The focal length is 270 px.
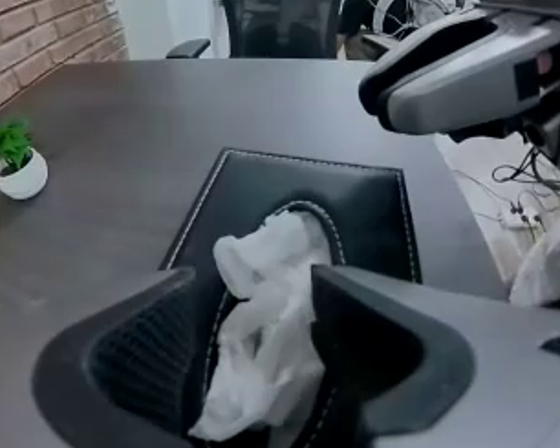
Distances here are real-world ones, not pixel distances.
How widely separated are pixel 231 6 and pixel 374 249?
3.675 ft

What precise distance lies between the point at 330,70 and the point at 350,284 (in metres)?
0.501

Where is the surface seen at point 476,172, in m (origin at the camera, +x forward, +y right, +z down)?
(1.394, 1.112, -0.225)

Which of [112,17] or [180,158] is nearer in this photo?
[180,158]

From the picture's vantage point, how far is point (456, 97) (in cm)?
10.4

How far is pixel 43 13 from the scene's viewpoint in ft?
1.273

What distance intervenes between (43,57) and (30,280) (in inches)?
23.71

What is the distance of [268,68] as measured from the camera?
47.3 centimetres

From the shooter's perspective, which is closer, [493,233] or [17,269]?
[17,269]

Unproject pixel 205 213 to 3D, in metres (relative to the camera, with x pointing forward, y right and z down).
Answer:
(0.150, -0.040, -0.005)

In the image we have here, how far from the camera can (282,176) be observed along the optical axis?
16.6cm

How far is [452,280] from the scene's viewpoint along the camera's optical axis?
0.233 m

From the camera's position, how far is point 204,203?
0.505 feet

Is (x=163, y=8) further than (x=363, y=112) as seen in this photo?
Yes

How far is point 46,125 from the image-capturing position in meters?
0.344

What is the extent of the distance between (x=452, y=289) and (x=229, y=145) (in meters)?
0.281

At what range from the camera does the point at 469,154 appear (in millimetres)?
1477

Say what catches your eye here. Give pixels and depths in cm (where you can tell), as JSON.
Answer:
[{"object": "office chair", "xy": [282, 10], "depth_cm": 85.3}, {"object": "crumpled white tissue", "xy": [266, 331]}]
